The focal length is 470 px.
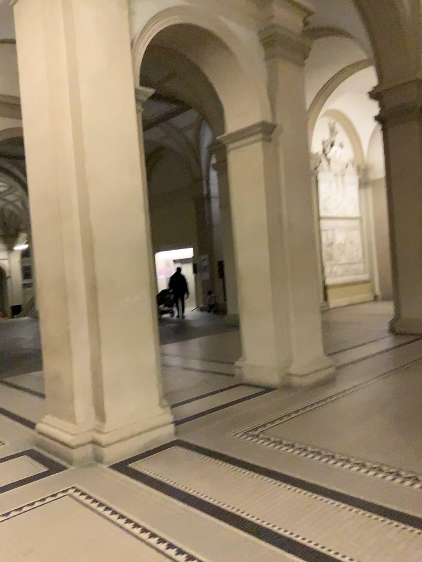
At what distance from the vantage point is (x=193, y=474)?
3.24 m

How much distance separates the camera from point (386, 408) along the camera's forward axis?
14.1ft

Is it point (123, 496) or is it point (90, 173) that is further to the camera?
point (90, 173)

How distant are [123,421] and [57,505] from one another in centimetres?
93

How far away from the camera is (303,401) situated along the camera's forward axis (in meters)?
4.69

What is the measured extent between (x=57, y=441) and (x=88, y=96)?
289cm

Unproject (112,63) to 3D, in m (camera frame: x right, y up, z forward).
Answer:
(-0.82, 1.78, 3.93)

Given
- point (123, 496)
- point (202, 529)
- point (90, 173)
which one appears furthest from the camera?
point (90, 173)

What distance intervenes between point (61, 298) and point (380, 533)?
2.85 meters

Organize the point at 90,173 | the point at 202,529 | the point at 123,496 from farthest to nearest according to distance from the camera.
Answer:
the point at 90,173 → the point at 123,496 → the point at 202,529

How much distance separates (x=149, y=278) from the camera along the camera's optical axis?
4078 millimetres

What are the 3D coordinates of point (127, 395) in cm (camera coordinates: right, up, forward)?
(-68, -100, 387)

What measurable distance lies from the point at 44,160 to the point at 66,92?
0.57m

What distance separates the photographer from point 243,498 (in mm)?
2852

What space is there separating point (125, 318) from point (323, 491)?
201cm

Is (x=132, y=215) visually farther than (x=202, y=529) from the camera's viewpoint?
Yes

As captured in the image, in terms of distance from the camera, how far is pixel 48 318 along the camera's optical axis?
156 inches

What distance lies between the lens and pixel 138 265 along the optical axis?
4.00m

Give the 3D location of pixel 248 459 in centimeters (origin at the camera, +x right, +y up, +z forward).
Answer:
(28, -135, 342)

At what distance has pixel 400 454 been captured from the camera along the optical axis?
132 inches

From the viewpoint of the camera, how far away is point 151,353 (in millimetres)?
4051

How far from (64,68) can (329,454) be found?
11.9ft
